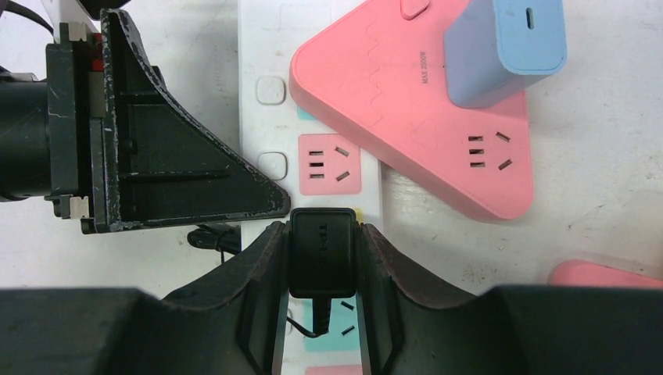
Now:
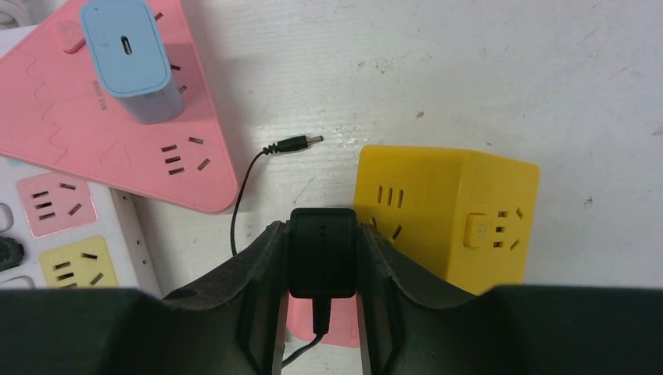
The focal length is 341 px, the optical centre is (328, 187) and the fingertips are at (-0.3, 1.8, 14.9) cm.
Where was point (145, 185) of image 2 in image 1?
[446, 171]
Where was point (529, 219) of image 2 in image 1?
out of view
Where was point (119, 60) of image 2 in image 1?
[520, 33]
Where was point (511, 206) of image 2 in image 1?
out of view
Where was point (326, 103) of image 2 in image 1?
[644, 124]
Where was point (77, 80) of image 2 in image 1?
[407, 47]
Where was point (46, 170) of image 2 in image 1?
[331, 131]
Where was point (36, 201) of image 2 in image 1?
[311, 159]
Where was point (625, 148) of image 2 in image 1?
out of view
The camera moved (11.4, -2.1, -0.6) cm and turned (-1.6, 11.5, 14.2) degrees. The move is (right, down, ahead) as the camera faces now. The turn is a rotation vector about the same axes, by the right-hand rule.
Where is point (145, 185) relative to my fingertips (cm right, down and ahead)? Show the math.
Same point in image 1: (446, 171)
Lens distortion: small
With the camera's turn undone = (446, 171) rotated by (1.6, -11.5, -14.2) degrees = (366, 143)
Disparity in x = 366 − 145 = 221 px
Pixels from centre = 366 − 328 = 38 px
Depth = (focal length × move right − pixels from centre × move ahead) / disparity = (341 × 11.4 − 38 × (-0.6)) / 221 = (3887.4 − (-22.8)) / 221 = 3910.2 / 221 = 17.7 cm
Right of the camera = (x − centre x) × depth / focal length = (145 − 328) × 17.7 / 341 = -9.5 cm
Down from the camera = (y − centre y) × depth / focal length = (185 − 187) × 17.7 / 341 = -0.1 cm
From the fingertips = (right, down, depth) − fingertips = (-9.5, -0.1, 17.7) − (-0.3, 1.8, 14.9) = (-9.2, -1.9, 2.8) cm
Between the fingers? no
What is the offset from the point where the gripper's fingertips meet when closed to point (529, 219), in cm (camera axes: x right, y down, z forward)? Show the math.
Same point in image 1: out of view, so can't triangulate
Estimated depth ≈ 15.2 cm
Right of the camera ≈ 9.1 cm
Down from the camera ≈ 1.5 cm
From the fingertips = (right, down, depth) − fingertips = (9.1, 1.5, 15.2) − (-0.3, 1.8, 14.9) = (9.4, -0.3, 0.3) cm
Between the fingers? no
